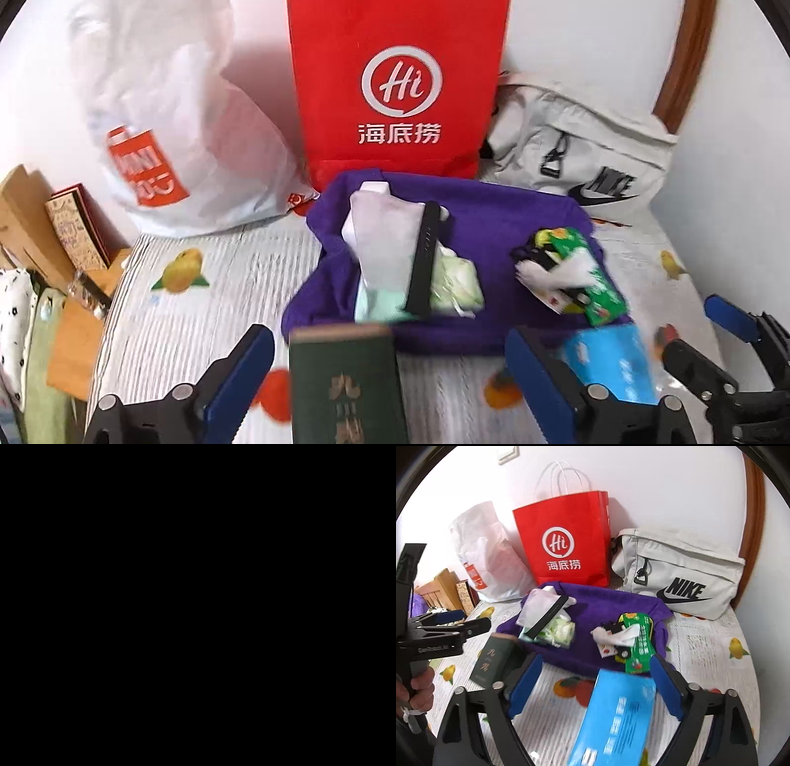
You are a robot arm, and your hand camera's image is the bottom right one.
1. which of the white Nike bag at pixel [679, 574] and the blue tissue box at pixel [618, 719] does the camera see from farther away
The white Nike bag
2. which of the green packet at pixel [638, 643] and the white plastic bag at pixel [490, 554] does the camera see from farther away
The white plastic bag
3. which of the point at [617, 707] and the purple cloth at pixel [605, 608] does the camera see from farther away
The purple cloth at pixel [605, 608]
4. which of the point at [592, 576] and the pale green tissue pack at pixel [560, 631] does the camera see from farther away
The point at [592, 576]
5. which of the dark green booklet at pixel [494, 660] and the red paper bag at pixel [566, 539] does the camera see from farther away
The red paper bag
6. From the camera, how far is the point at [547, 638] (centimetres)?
28.9 cm
